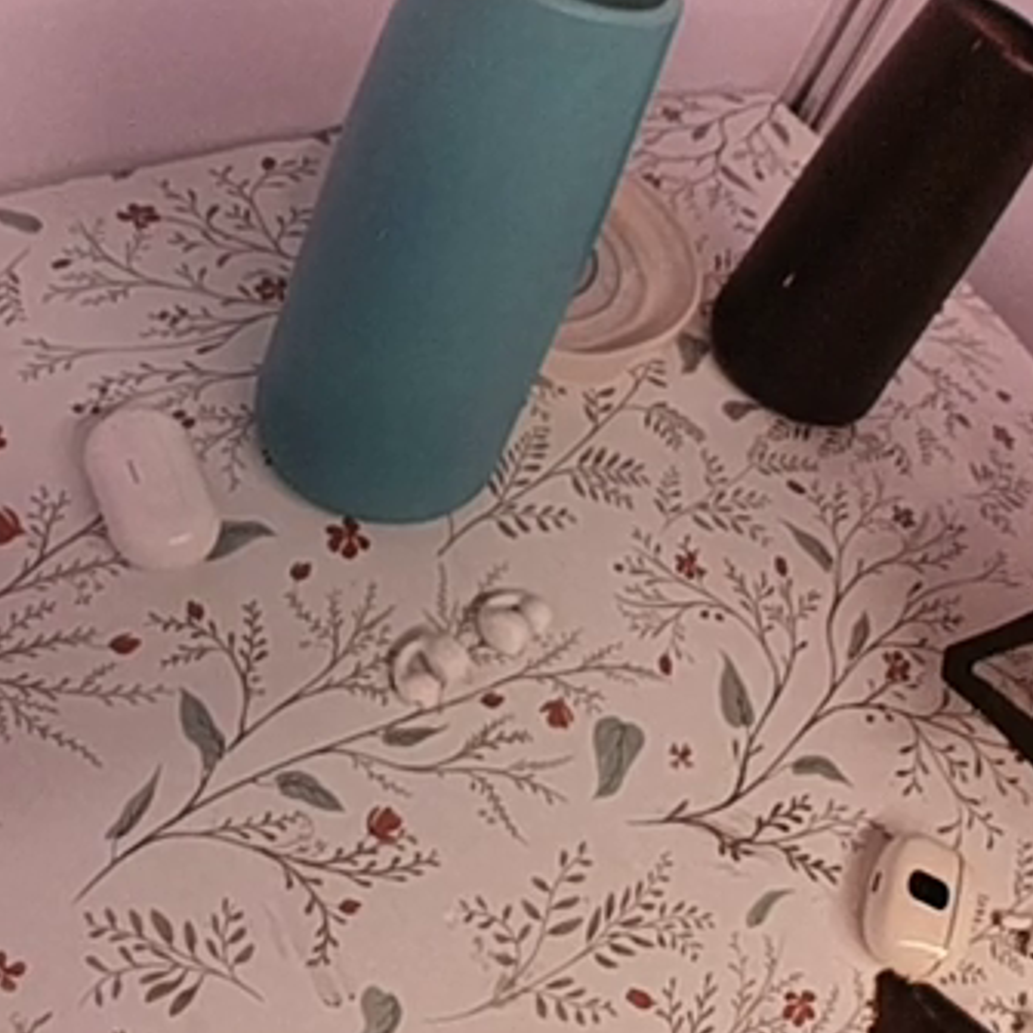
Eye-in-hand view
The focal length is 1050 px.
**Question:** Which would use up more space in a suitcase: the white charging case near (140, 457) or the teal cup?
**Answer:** the teal cup

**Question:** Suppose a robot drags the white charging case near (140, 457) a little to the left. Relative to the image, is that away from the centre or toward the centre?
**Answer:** away from the centre

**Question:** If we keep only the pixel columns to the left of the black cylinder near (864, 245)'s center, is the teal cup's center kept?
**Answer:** yes

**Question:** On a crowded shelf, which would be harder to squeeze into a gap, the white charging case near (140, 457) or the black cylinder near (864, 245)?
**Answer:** the black cylinder

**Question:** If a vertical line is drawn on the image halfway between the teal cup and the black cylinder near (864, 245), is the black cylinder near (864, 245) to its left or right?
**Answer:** right

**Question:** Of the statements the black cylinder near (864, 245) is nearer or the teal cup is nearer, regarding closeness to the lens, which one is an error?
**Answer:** the black cylinder is nearer

